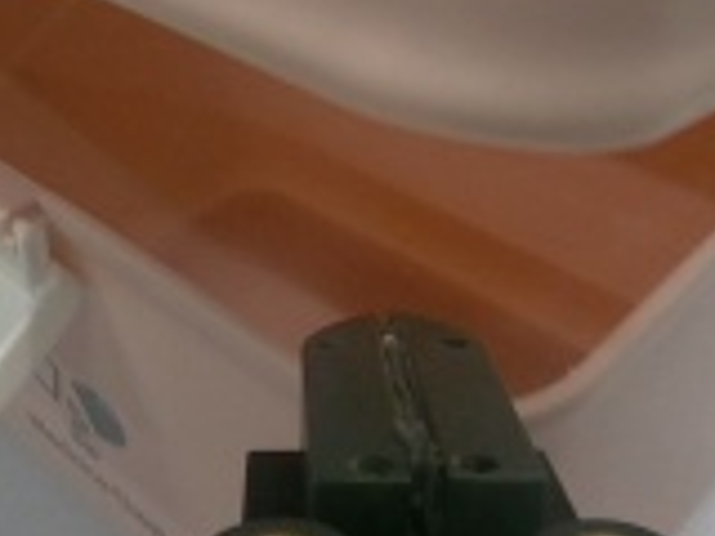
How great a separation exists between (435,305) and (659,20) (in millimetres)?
226

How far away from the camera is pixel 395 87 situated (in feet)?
0.355

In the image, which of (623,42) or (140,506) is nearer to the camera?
(623,42)

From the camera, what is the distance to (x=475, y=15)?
0.336ft

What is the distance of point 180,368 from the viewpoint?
6.36 inches

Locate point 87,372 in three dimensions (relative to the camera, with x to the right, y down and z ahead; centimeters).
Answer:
(-5.6, 2.2, 19.7)

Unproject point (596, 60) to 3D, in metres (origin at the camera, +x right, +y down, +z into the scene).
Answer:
(0.025, -0.021, 0.104)

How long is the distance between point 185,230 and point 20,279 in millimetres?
198

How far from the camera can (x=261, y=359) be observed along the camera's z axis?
12.9cm

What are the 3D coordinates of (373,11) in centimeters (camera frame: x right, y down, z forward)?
(0.1, -2.8, 10.8)

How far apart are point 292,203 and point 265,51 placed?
10.09 inches

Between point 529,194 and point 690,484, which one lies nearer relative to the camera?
point 690,484

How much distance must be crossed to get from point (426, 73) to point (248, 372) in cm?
5.3

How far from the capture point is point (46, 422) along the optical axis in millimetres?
238

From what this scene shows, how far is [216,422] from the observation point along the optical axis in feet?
0.538

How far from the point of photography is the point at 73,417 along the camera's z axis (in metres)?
0.221

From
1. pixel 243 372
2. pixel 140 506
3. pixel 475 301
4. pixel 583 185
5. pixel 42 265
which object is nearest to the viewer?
pixel 243 372

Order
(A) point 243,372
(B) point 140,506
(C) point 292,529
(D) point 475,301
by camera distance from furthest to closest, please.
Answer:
(D) point 475,301 → (B) point 140,506 → (A) point 243,372 → (C) point 292,529

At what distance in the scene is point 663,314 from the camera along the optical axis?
14.4 cm

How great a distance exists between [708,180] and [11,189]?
0.177 meters

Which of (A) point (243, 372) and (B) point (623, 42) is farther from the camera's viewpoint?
(A) point (243, 372)

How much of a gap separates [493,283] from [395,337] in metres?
0.218

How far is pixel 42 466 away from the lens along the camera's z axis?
0.903 ft
